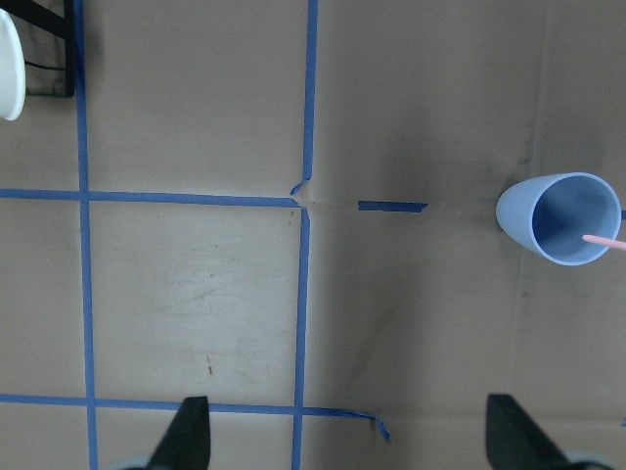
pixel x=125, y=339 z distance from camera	0.51 meters
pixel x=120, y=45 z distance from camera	0.47 meters
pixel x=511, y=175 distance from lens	0.48 meters
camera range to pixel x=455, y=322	0.51 meters
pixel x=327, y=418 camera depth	0.52 meters
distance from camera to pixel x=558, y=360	0.51 meters
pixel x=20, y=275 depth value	0.50 meters
